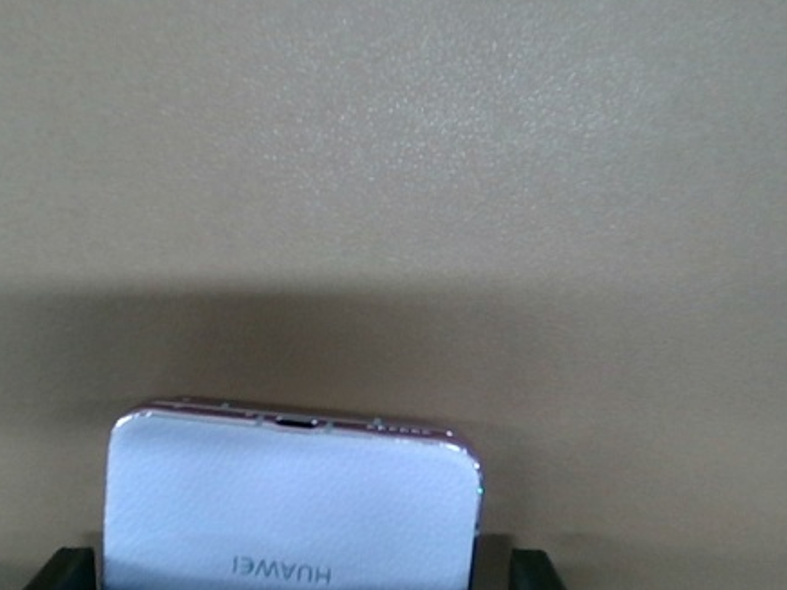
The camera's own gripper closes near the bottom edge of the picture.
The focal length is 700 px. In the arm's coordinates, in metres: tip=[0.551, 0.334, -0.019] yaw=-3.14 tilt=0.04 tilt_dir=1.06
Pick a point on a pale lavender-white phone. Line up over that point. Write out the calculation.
Pale lavender-white phone: pixel (288, 574)
Where the gripper would land: (303, 566)
Gap right in the picture ≈ 0.000 m
Gap up in the picture ≈ 0.012 m
Picture right, in the arm's axes = (cos(yaw), sin(yaw)) = (cos(-3.14), sin(-3.14)) = (-1.000, -0.002)
Picture up, in the arm's axes = (-sin(yaw), cos(yaw)) = (0.002, -1.000)
Move = gap right · picture right + gap up · picture up = 0.000 · (-1.000, -0.002) + 0.012 · (0.002, -1.000) = (0.000, -0.012) m
Target = tip + move = (0.551, 0.334) + (0.000, -0.012) = (0.551, 0.322) m
Length of the move = √(0.000² + (-0.012)²) = 0.012 m
Lined up already (within 0.02 m)? 0.012 < 0.02, so yes
